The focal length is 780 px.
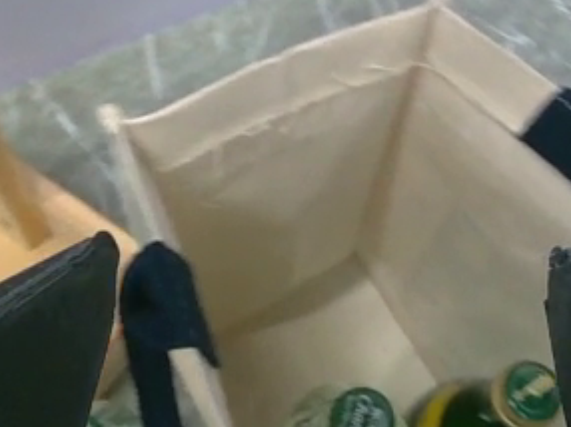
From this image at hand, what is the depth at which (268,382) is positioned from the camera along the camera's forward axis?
0.494m

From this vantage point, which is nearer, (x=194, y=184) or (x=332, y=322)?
(x=194, y=184)

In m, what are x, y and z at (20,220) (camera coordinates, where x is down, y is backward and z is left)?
(0.003, -0.488, 0.158)

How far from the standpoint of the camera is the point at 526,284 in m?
0.354

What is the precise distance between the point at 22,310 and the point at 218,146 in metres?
0.196

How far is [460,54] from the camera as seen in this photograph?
0.307 m

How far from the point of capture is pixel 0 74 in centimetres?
57.0

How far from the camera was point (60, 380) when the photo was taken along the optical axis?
5.06 inches

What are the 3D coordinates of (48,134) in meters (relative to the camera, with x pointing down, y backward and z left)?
(-0.056, -0.567, 0.166)

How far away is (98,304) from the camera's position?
145mm

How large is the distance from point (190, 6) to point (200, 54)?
0.137 ft

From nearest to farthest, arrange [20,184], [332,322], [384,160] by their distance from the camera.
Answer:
1. [384,160]
2. [20,184]
3. [332,322]

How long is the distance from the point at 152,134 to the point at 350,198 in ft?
0.504

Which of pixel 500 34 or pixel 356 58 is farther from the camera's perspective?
pixel 500 34

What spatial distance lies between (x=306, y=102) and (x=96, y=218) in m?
0.211

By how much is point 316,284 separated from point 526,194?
0.754 ft

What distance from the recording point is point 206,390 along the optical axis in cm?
24.2

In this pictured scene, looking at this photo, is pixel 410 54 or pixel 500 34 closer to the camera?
pixel 410 54

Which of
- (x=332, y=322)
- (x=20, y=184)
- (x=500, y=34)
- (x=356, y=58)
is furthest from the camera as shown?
(x=500, y=34)

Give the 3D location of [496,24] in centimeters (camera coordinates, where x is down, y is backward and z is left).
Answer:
(-16.0, -64.3, -17.9)

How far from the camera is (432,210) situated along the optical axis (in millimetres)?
398

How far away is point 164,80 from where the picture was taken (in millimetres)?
594

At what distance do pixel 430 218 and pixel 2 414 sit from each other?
317mm
